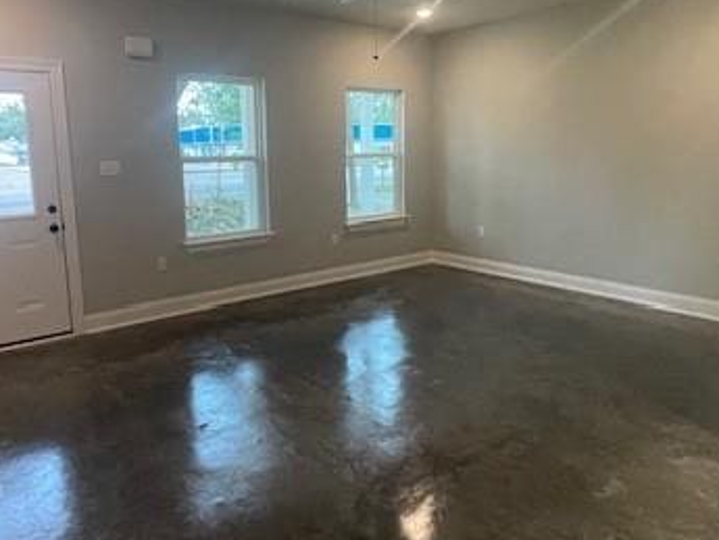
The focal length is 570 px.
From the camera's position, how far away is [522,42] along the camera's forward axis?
18.9 feet

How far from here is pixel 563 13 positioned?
211 inches

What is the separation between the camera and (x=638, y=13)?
16.1ft

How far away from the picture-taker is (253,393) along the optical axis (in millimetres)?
3409

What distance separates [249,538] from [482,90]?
529 centimetres

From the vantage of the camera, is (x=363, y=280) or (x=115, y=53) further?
(x=363, y=280)

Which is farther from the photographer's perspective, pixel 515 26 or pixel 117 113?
pixel 515 26

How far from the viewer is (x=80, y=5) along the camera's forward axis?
4041mm

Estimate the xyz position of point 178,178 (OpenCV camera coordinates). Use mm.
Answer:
(-1602, -818, 4812)

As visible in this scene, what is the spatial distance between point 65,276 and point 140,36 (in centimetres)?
202

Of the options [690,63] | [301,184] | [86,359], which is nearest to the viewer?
[86,359]

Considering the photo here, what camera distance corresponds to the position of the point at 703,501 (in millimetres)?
2474

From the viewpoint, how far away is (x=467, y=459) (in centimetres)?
273

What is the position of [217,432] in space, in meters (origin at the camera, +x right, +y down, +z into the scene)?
(-0.74, 0.82, 2.95)

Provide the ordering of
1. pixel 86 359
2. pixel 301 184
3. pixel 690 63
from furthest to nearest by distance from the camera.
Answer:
1. pixel 301 184
2. pixel 690 63
3. pixel 86 359

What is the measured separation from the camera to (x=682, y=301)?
5.06 metres

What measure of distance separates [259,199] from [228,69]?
4.10 feet

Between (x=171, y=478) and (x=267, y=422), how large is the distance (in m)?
0.63

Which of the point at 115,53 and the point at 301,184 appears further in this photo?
the point at 301,184

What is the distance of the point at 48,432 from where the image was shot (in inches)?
115

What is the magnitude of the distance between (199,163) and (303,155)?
111cm

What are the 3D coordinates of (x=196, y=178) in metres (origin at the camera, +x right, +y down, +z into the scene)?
(-1.49, -0.85, 5.00)

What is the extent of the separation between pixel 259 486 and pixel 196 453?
43 cm
